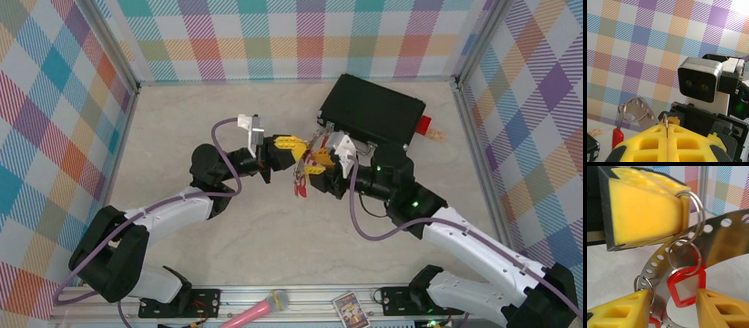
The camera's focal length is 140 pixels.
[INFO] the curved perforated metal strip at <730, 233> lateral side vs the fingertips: Right
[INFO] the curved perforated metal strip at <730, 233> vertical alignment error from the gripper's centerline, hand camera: 1.8 inches up
